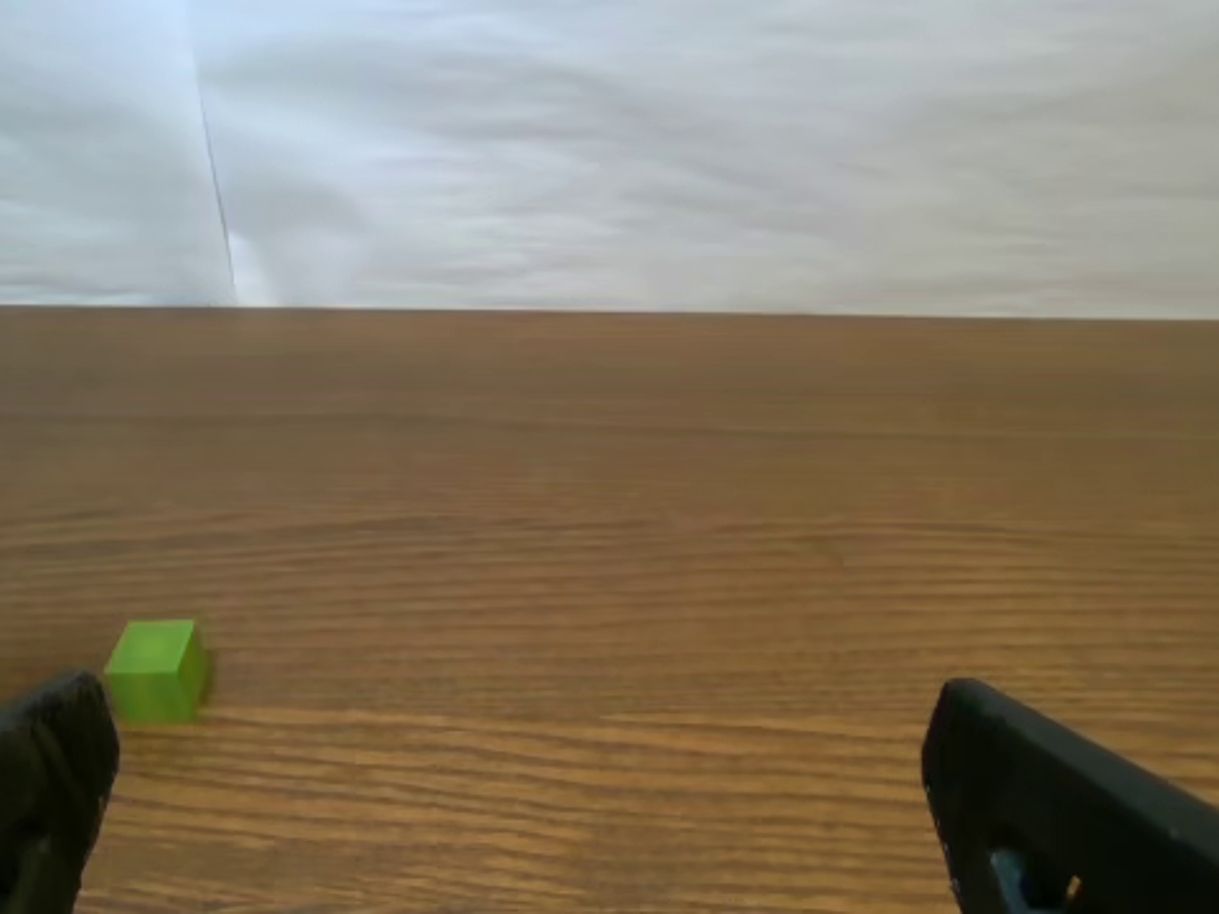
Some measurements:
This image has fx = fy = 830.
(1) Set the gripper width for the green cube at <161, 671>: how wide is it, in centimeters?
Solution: Approximately 3.6 cm.
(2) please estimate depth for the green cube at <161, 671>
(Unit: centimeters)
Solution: About 29.2 cm from the camera.
